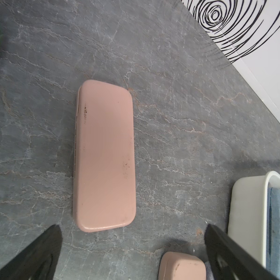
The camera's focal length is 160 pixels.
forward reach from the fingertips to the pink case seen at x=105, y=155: 0.09 meters
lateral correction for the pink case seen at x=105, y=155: left: 0.03 meters
